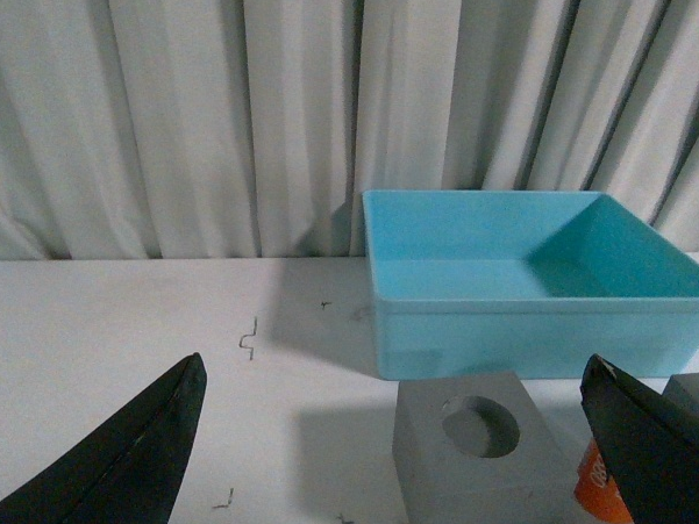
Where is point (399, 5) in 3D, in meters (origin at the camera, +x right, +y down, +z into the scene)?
(0.049, -0.252, 0.454)

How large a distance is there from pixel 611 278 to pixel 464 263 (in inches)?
6.96

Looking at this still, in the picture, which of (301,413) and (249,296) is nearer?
(301,413)

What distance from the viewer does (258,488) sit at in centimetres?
34.8

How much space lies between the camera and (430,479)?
0.271 m

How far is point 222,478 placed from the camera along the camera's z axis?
1.164 feet

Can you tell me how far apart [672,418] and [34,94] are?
0.600m

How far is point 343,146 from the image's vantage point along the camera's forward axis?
0.549 metres

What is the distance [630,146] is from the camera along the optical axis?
56.9 centimetres

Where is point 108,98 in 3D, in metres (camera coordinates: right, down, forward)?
(-0.268, -0.182, 0.507)

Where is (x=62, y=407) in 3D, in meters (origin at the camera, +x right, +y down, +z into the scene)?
(-0.260, 0.132, 0.412)

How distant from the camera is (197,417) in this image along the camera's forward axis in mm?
96

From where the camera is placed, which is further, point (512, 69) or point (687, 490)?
point (512, 69)

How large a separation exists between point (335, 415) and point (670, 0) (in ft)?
1.811

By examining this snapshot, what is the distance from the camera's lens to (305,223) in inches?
24.05

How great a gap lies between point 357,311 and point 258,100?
260mm

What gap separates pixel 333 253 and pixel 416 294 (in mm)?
140

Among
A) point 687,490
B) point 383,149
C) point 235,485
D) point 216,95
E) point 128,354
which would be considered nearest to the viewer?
point 687,490

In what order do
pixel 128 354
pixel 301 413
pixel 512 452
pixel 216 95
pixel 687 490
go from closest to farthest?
pixel 687 490 → pixel 512 452 → pixel 301 413 → pixel 128 354 → pixel 216 95

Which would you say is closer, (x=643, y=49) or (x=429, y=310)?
(x=429, y=310)

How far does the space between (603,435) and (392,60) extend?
461 mm

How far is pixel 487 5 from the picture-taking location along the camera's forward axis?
48.6cm

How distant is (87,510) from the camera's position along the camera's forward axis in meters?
0.062
